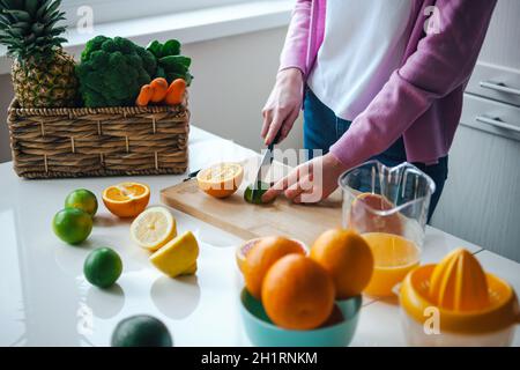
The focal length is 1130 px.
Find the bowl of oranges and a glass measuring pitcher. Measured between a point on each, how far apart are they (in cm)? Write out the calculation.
Bowl of oranges: at (305, 289), depth ≈ 121.1 cm
Glass measuring pitcher: at (387, 217), depth ≈ 146.4 cm
Offset across the image ≈ 13.6 cm
Depth offset = 146.4 - 121.1 = 25.3 cm
Straight-line distance = sqrt(offset across the image^2 + depth offset^2) = sqrt(13.6^2 + 25.3^2) = 28.7 cm
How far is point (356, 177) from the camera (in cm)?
155.0
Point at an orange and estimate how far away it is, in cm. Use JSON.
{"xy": [298, 293], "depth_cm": 121.0}
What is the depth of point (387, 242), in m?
1.458
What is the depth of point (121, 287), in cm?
146.7
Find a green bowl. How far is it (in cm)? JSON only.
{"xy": [297, 338], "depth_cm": 124.9}
